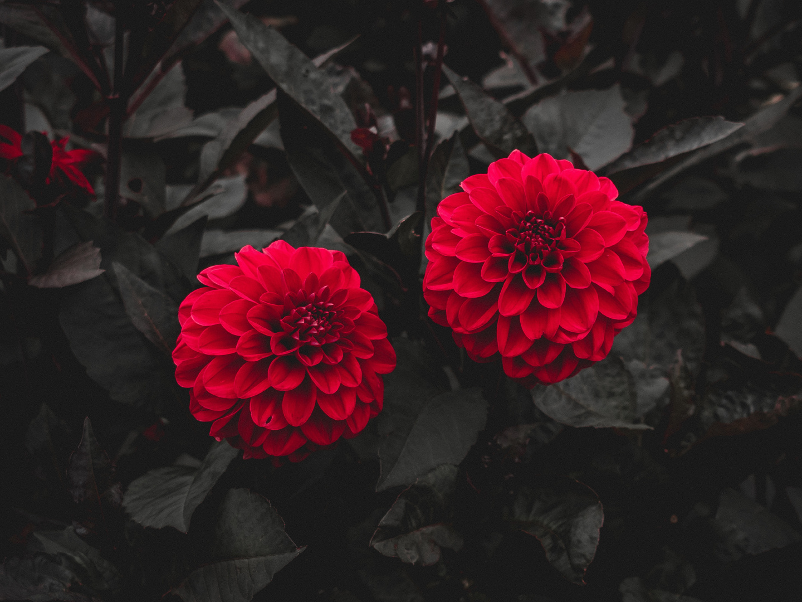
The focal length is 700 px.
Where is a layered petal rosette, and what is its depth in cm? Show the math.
Location: (536, 267)
Endpoints: (425, 271), (645, 260)
Size in pixels = √((645 - 425)² + (271 - 260)²) = 220 px
Real size ≈ 8.8 cm
Distance from the camera = focal length · real size / size in pixels = 700 · 8.8 / 220 = 28.0 cm
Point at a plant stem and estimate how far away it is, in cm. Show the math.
Location: (116, 122)
Endpoints: (109, 218), (121, 9)
Size in pixels = √((121 - 109)² + (218 - 9)²) = 209 px
Real size ≈ 10.5 cm
Distance from the camera = focal length · real size / size in pixels = 700 · 10.5 / 209 = 35.2 cm
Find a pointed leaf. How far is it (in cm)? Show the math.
Location: (176, 490)
Endpoints: (132, 518), (238, 451)
Size in pixels = √((238 - 132)² + (518 - 451)²) = 125 px
Real size ≈ 5.5 cm
Distance from the camera = focal length · real size / size in pixels = 700 · 5.5 / 125 = 30.8 cm
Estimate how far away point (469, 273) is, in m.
0.277
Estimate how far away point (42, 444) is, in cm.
33.3
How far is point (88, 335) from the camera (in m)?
0.332
